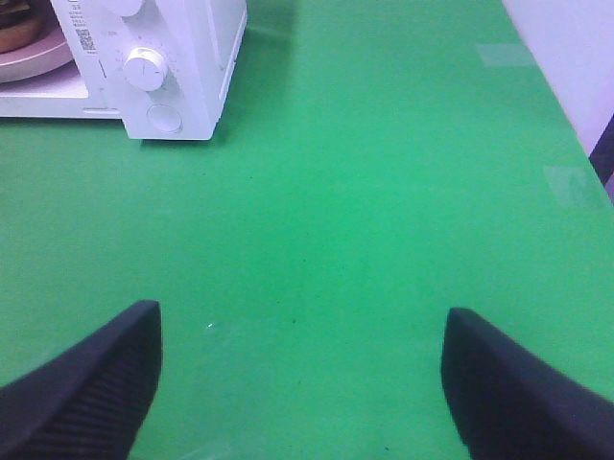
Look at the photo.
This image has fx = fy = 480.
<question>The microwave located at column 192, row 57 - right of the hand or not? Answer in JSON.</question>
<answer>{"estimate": false}</answer>
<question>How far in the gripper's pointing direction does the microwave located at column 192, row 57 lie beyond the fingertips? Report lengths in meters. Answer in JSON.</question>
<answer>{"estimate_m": 0.369}</answer>
